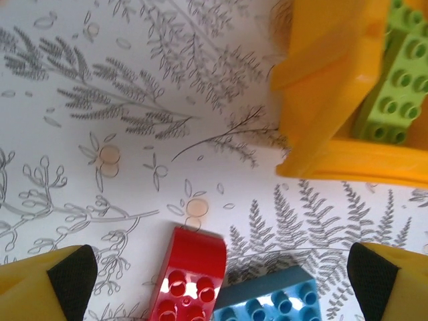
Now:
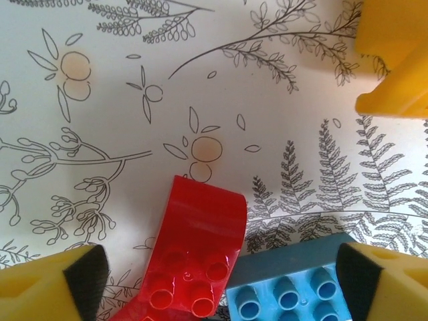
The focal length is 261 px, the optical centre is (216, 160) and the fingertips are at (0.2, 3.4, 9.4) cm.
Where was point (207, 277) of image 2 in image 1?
[200, 301]
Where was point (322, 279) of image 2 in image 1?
[282, 299]
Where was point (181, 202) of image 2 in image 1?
[180, 246]
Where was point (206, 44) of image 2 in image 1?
[196, 138]
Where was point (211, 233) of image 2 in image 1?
[202, 267]
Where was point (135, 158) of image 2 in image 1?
[147, 216]
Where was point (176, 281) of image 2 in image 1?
[178, 305]
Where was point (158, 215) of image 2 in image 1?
[162, 258]
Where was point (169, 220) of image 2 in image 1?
[173, 259]
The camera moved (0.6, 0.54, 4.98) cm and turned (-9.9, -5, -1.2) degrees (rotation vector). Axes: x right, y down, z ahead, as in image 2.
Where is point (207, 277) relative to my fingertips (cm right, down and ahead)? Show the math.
In image 1: (200, 301)
Lens distortion: small
Corrected for the turn = (200, 301) rotated by (9.9, 5, 1.2) degrees = (221, 247)
Disparity in y = 247 - 277 = -30 px
Pixels from centre = 247 - 160 = 87 px
Depth = (focal length * move down - pixels from centre * move ahead) / disparity = (261 * 0.54 - 87 * 4.98) / (-30) = (140.94 - 433.26) / (-30) = -292.32 / (-30) = 9.7 cm
Right of the camera = (x - centre x) * depth / focal length = (207 - 216) * 9.7 / 261 = -0.3 cm
Down from the camera = (y - centre y) * depth / focal length = (277 - 160) * 9.7 / 261 = 4.3 cm
From the fingertips = (right, down, depth) - fingertips = (-0.3, 4.3, 9.7) - (0.2, 3.4, 9.4) = (-0.5, 0.9, 0.3) cm
Is that point where the fingertips would close? maybe
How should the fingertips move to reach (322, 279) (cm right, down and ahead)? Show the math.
In image 1: (282, 299)
Lens distortion: small
Corrected for the turn = (282, 299) rotated by (9.9, 5, 1.2) degrees = (299, 250)
Disparity in y = 250 - 279 = -29 px
Pixels from centre = 250 - 160 = 90 px
Depth = (focal length * move down - pixels from centre * move ahead) / disparity = (261 * 0.54 - 90 * 4.98) / (-29) = (140.94 - 448.2) / (-29) = -307.26 / (-29) = 10.6 cm
Right of the camera = (x - centre x) * depth / focal length = (322 - 216) * 10.6 / 261 = 4.3 cm
Down from the camera = (y - centre y) * depth / focal length = (279 - 160) * 10.6 / 261 = 4.8 cm
From the fingertips = (right, down, depth) - fingertips = (4.3, 4.8, 10.6) - (0.2, 3.4, 9.4) = (4.1, 1.4, 1.2) cm
Is that point where the fingertips would close? no
